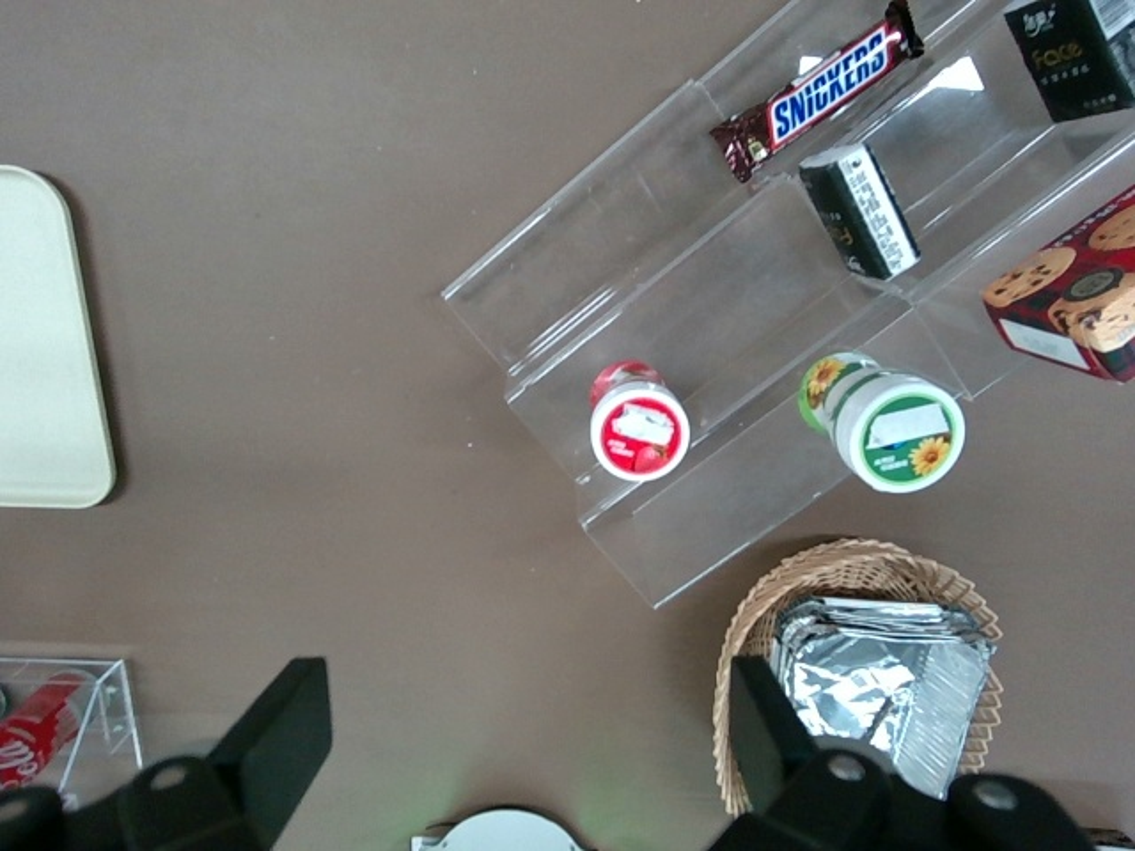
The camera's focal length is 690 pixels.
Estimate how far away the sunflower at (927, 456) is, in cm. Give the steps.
True size ≈ 2.1 cm
Endpoints: (913, 471), (945, 439)
Size in pixels = √((945 - 913)² + (471 - 439)²) = 45 px
Depth = focal length · true size / size in pixels = 690 · 2.1 / 45 = 32.2 cm
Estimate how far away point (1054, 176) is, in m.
0.395
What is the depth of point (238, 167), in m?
0.495
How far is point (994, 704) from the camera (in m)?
0.585
